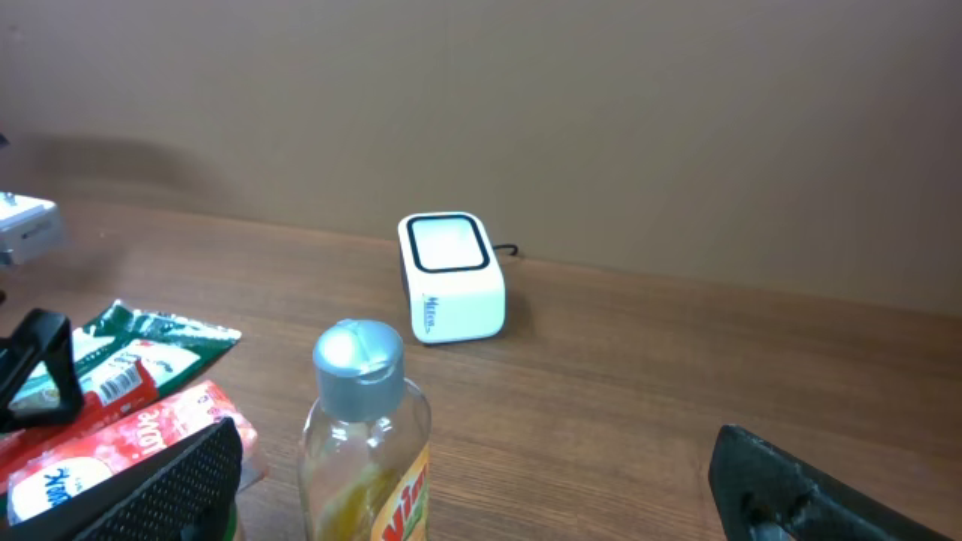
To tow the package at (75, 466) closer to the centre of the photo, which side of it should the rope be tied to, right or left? right
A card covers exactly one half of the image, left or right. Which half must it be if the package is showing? right
